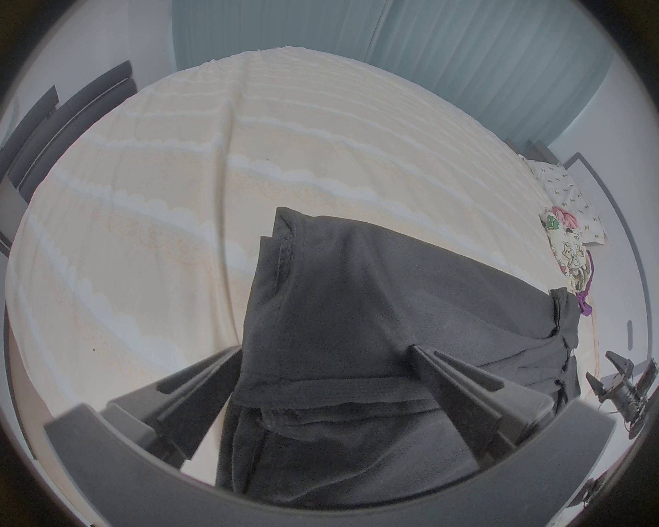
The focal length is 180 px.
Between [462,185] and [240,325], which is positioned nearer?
[240,325]

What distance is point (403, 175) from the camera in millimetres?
165

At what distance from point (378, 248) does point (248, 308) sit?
0.086 metres

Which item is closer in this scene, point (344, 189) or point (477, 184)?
point (344, 189)

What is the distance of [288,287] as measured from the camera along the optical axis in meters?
0.094

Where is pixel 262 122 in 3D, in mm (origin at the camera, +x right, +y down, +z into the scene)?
(-71, -151, 153)

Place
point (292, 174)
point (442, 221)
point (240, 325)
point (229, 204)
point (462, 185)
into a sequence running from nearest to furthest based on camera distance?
point (240, 325) < point (229, 204) < point (292, 174) < point (442, 221) < point (462, 185)

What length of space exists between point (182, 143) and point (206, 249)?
0.134m

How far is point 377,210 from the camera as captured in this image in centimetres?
13.4

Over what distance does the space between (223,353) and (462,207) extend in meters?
0.254

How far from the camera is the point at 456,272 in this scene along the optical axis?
0.121 metres

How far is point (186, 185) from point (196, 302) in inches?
3.62

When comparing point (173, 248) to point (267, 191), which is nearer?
point (173, 248)

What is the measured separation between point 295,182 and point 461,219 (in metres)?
0.173

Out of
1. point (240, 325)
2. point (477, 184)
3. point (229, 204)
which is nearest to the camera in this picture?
point (240, 325)

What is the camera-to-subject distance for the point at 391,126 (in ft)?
0.710

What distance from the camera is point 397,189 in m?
0.152

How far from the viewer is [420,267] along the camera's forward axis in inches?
4.53

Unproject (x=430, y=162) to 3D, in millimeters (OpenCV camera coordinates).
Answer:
(134, -134, 197)

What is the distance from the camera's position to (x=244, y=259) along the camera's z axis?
96mm

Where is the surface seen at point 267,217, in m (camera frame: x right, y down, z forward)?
(-0.040, -0.030, 0.110)

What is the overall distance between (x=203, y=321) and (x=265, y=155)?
0.133m

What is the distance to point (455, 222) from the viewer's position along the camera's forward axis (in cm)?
15.7
